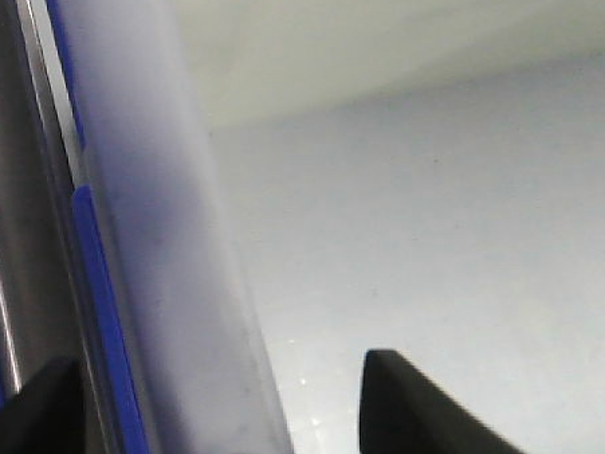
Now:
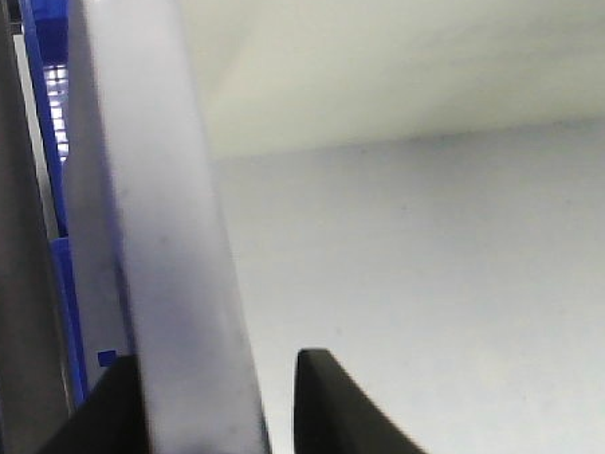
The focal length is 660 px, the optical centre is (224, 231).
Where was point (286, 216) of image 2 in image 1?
[332, 197]
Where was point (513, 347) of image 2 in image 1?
[590, 323]
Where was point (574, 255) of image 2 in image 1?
out of view
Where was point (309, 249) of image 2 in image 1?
[358, 230]
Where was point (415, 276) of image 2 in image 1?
[476, 252]
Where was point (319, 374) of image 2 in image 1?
on the gripper
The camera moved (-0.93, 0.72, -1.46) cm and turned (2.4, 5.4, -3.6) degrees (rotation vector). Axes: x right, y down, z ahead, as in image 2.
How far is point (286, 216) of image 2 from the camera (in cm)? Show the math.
Same point in image 1: (332, 197)
Lens distortion: small
Without the rotation = (332, 197) rotated by (-2.4, -5.4, 3.6) degrees = (270, 230)
Shift in x = 270 - 286 = -16 px
Pixels from centre = 270 - 224 = 46 px
Depth = (focal length * move right - pixels from centre * move ahead) / shift = (660 * (-0.93) - 46 * (-1.46)) / (-16) = (-613.8 - (-67.16)) / (-16) = -546.64 / (-16) = 34.2 cm
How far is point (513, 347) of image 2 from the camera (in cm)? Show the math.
Same point in image 1: (590, 323)
Lens distortion: small
Without the rotation = (590, 323) rotated by (-2.4, -5.4, 3.6) degrees = (508, 367)
Shift in y = 367 - 347 = 20 px
Pixels from centre = 367 - 231 = 136 px
Depth = (focal length * move down - pixels from centre * move ahead) / shift = (660 * 0.72 - 136 * (-1.46)) / 20 = (475.2 - (-198.56)) / 20 = 673.76 / 20 = 33.7 cm
